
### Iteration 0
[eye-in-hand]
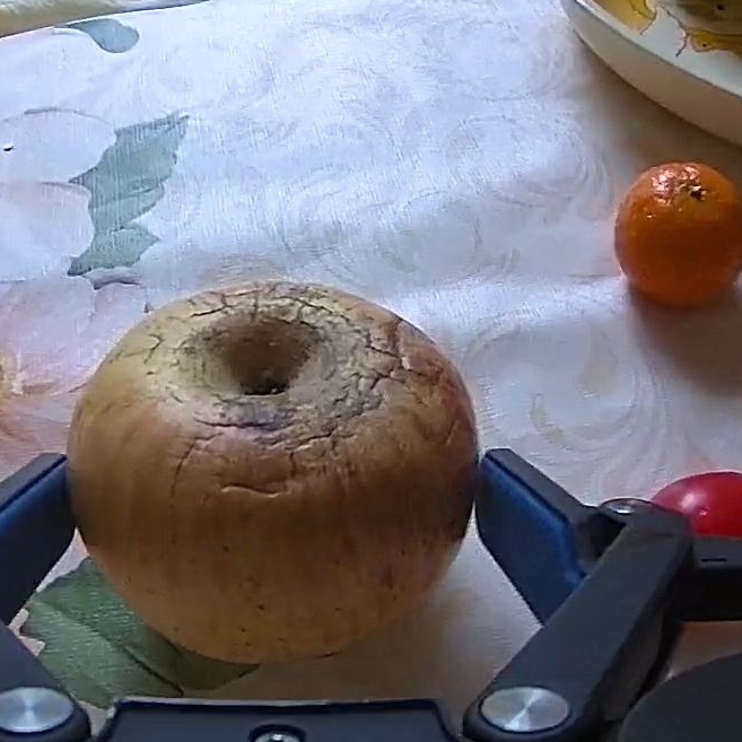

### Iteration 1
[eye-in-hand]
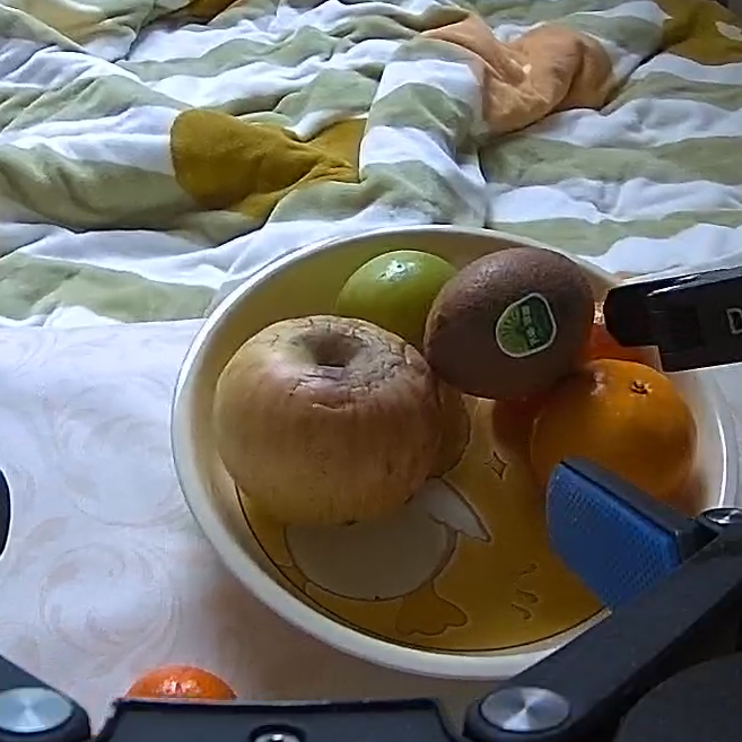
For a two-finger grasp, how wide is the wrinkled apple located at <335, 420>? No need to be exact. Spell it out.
Seventy millimetres.
